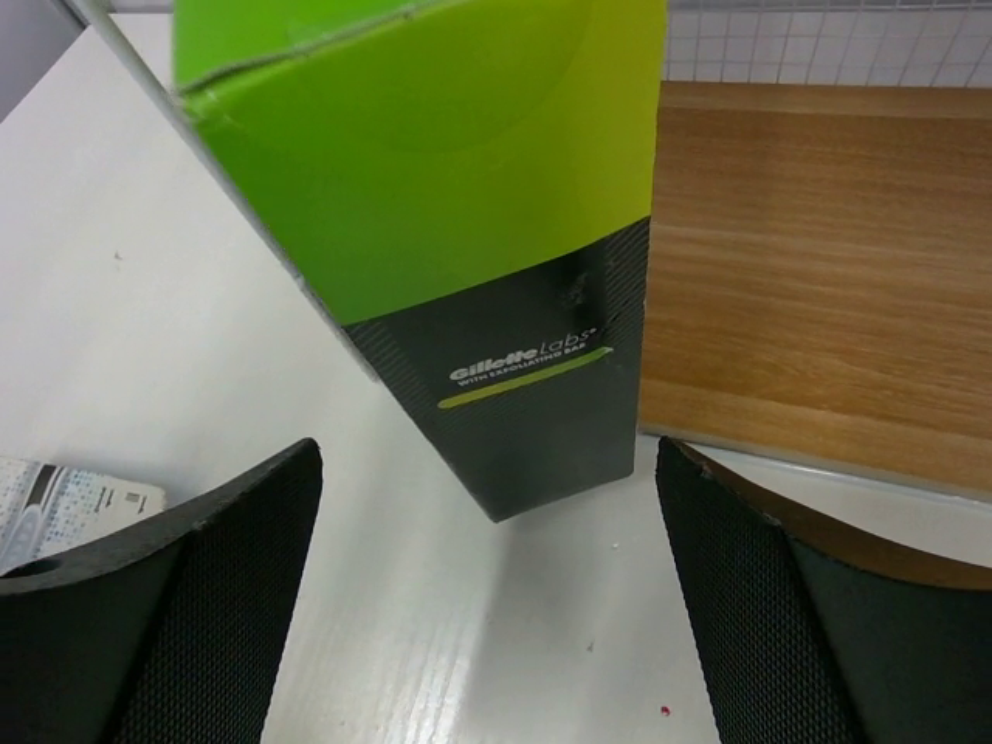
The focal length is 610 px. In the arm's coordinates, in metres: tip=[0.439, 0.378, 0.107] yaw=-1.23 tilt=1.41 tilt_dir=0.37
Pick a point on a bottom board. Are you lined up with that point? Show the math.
Bottom board: pixel (808, 264)
Going straight down, the gripper lands at: (485, 457)
Gap right in the image ≈ 0.117 m
Gap up in the image ≈ 0.103 m
Image right, in the arm's axes = (cos(yaw), sin(yaw)) = (cos(-1.23), sin(-1.23)) = (0.334, -0.942)
Image up, in the arm's axes = (-sin(yaw), cos(yaw)) = (0.942, 0.334)
Move = gap right × image right + gap up × image up = 0.117 × (0.334, -0.942) + 0.103 × (0.942, 0.334) = (0.136, -0.076) m
Target = tip + move = (0.439, 0.378) + (0.136, -0.076) = (0.575, 0.302) m
Distance to move = √(0.136² + (-0.076)²) = 0.156 m
Lined up (within 0.02 m)? 0.156 ≥ 0.02, so no
